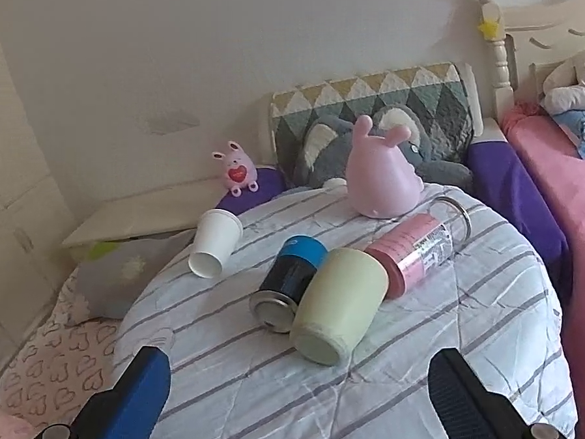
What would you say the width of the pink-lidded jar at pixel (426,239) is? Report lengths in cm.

About 6 cm.

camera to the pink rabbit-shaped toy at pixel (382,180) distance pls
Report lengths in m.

0.57 m or so.

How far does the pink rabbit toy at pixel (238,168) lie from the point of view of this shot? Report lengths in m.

The pink rabbit toy at pixel (238,168) sits about 1.21 m away.

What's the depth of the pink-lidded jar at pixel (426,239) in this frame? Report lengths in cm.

43 cm from the camera.

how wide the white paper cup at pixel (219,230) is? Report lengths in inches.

Best guess: 2 in.

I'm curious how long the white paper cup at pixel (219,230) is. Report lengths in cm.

Roughly 11 cm.

